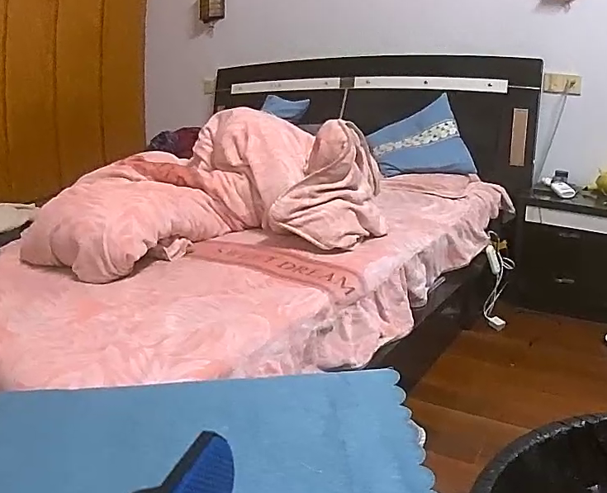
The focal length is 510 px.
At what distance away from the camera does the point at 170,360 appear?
2.630 feet

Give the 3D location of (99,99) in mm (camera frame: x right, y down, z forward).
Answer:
(-1508, -1051, 3346)

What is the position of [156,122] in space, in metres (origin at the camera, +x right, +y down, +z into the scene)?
(-1.130, -0.920, 3.628)

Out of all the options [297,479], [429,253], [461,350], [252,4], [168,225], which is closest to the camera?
[297,479]

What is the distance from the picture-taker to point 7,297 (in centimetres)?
110.4

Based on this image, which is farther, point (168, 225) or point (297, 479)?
point (168, 225)

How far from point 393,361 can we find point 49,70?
300.6 cm

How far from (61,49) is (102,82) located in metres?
0.437

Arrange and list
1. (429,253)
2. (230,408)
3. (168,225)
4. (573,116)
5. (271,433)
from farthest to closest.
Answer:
1. (573,116)
2. (429,253)
3. (168,225)
4. (230,408)
5. (271,433)

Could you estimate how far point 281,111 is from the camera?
254.1cm

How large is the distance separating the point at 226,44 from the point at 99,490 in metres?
3.034

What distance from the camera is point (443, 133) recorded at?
6.833 feet

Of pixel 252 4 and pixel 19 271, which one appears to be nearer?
pixel 19 271

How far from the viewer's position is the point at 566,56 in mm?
1899

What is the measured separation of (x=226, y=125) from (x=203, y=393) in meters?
1.102

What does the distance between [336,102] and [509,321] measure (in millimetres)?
1435

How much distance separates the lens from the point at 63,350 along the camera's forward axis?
82.9 cm

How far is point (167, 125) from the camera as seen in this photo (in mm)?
3563

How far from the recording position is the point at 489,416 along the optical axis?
128.7 cm

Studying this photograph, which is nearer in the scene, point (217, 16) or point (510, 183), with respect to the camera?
point (510, 183)

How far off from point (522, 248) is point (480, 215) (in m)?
0.242

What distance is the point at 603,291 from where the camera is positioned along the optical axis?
1684 millimetres

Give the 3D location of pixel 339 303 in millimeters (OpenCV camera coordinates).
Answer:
(76, 122, 1087)
